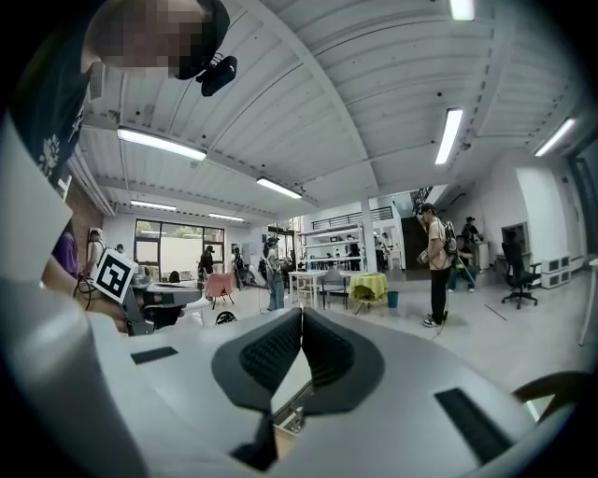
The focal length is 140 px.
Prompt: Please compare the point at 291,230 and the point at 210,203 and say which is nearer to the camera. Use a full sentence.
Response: Between the point at 291,230 and the point at 210,203, the one that comes first in depth is the point at 210,203.

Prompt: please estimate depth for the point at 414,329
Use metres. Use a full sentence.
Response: By my estimate, the point at 414,329 is 1.37 metres from the camera.

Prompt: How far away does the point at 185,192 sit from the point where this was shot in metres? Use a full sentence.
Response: The camera sees the point at 185,192 at a depth of 2.86 metres.

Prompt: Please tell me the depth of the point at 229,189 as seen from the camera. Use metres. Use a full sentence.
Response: The distance from the camera to the point at 229,189 is 3.09 metres.

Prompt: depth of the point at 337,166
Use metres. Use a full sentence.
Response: From the lens, the point at 337,166 is about 2.56 metres away.

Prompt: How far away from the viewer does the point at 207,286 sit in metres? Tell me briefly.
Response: The point at 207,286 is at a depth of 2.74 metres.

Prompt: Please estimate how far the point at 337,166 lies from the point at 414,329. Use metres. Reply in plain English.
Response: Straight-line distance, the point at 337,166 to the point at 414,329: 2.98 metres.

